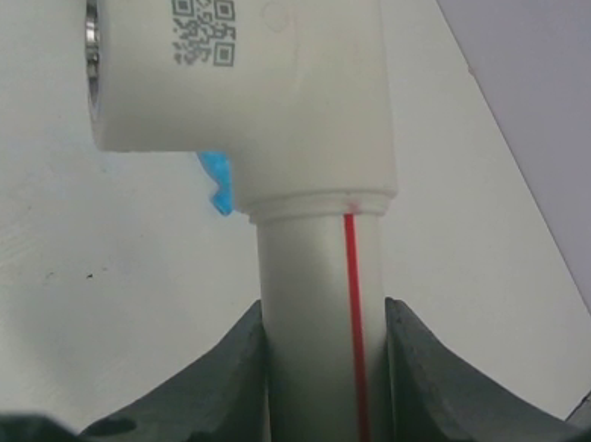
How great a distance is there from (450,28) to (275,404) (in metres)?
0.621

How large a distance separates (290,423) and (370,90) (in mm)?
63

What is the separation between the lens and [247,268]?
0.517 meters

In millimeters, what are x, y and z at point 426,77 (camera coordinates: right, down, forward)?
(142, -154, 634)

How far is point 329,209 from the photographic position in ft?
0.350

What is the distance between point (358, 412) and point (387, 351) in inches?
0.53

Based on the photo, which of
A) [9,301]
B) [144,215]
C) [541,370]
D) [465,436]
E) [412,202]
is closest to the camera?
[465,436]

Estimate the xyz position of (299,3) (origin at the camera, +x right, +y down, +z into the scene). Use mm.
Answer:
(1, -38, 104)

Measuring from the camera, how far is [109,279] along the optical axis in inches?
18.45

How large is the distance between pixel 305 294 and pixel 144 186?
0.403 metres

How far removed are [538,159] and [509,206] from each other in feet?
0.201

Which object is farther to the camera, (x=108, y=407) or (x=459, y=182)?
(x=459, y=182)

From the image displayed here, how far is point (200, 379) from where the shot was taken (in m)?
0.094

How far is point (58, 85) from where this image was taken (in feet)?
1.546

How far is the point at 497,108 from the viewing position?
65.8 centimetres

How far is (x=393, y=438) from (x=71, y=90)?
1.443 feet

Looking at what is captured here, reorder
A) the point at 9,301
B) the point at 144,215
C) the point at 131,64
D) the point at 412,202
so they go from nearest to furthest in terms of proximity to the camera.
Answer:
the point at 131,64, the point at 9,301, the point at 144,215, the point at 412,202

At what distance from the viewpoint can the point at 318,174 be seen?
0.104 meters

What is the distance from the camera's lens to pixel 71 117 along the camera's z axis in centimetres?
47.3

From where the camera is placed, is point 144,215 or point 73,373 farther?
point 144,215

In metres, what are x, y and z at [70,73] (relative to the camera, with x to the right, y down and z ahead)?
(-0.174, -0.115, 0.476)

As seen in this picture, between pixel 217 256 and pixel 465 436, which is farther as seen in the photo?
pixel 217 256

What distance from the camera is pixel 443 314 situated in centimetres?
60.2
